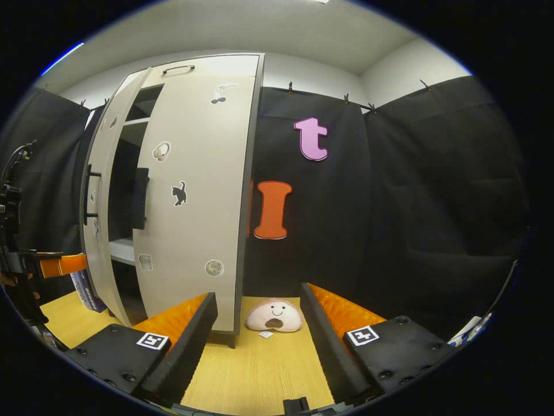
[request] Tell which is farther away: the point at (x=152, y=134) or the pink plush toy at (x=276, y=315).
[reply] The pink plush toy at (x=276, y=315).
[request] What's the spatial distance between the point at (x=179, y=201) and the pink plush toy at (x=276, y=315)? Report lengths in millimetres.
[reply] About 563 millimetres.
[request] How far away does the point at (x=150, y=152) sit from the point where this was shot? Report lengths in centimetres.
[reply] About 35.0 centimetres.
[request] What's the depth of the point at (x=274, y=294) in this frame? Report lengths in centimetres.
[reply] About 91.9 centimetres.
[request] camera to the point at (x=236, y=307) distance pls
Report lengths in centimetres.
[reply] About 41.2 centimetres.
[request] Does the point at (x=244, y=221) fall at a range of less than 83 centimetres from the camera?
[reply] Yes.
